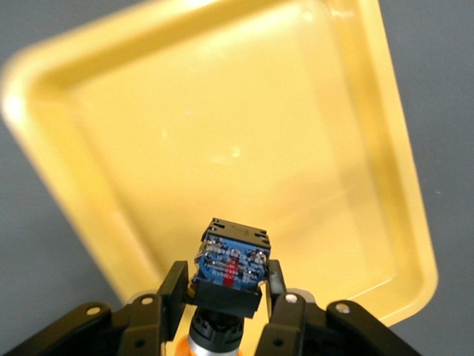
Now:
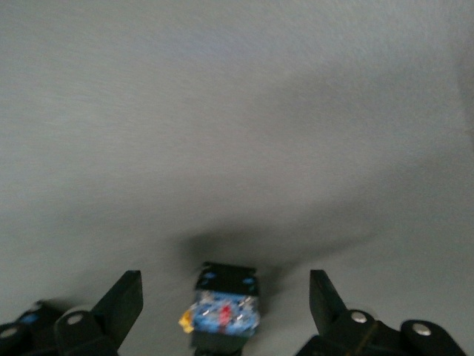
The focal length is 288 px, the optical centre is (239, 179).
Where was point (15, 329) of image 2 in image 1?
on the gripper
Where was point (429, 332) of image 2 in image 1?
on the gripper
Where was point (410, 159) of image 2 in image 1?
out of view
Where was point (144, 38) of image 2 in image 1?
out of view
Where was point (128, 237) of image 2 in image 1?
out of view
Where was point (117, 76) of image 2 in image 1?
out of view
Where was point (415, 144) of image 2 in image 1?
out of view
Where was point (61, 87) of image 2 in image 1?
out of view
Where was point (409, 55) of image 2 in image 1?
out of view
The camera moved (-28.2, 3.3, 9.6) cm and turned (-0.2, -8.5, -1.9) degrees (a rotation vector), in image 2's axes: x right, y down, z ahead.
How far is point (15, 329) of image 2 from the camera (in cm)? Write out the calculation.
In image 1: it moves with the camera, so can't triangulate
Depth ≈ 10.1 cm
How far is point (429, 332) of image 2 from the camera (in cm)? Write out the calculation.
In image 1: it moves with the camera, so can't triangulate
Depth ≈ 9.3 cm
